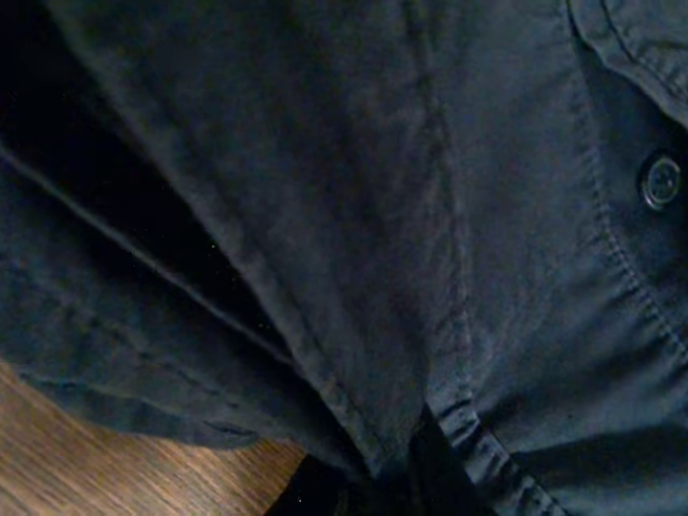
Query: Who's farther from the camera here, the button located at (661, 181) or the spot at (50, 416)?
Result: The button located at (661, 181)
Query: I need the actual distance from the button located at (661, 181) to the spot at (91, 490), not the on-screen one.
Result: About 15.5 cm
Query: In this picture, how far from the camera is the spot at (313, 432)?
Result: About 8.3 cm
